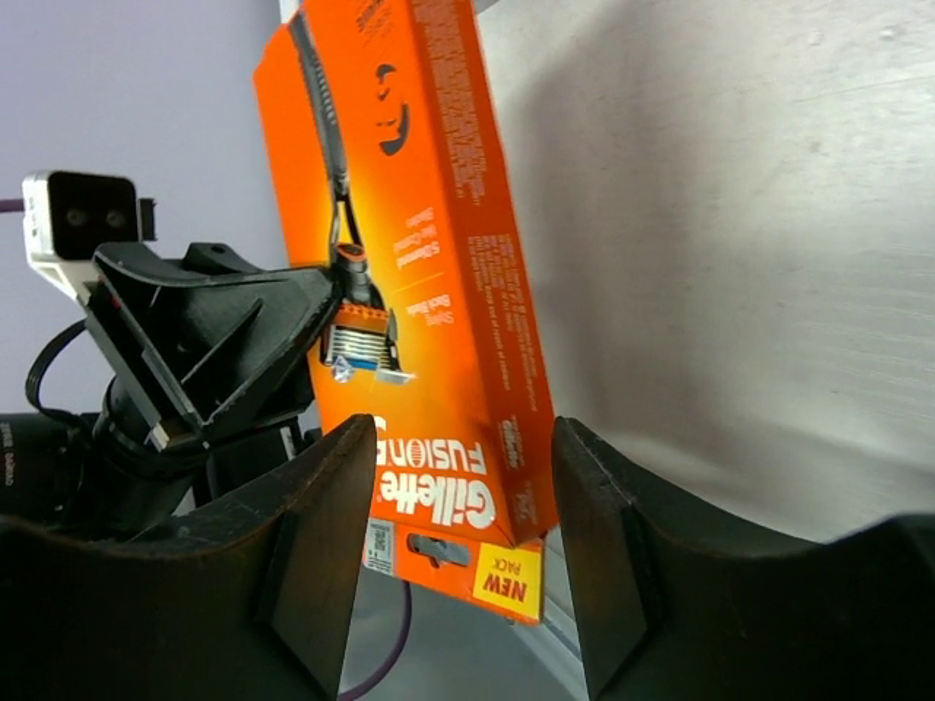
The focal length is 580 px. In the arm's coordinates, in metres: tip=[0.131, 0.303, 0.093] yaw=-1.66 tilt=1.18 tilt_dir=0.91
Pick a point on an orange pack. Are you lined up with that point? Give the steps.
Orange pack: pixel (377, 113)
Spot straight below the gripper: (478, 415)
Gap right in the image ≈ -0.049 m
Gap up in the image ≈ 0.076 m
Image right, in the arm's axes = (cos(yaw), sin(yaw)) = (cos(-1.66), sin(-1.66)) = (-0.089, -0.996)
Image up, in the arm's axes = (-sin(yaw), cos(yaw)) = (0.996, -0.089)
Move = gap right × image right + gap up × image up = -0.049 × (-0.089, -0.996) + 0.076 × (0.996, -0.089) = (0.080, 0.042) m
Target = tip + move = (0.131, 0.303) + (0.080, 0.042) = (0.211, 0.345) m
Distance to move = √(0.080² + 0.042²) = 0.090 m
Lined up (within 0.02 m)? 0.090 ≥ 0.02, so no
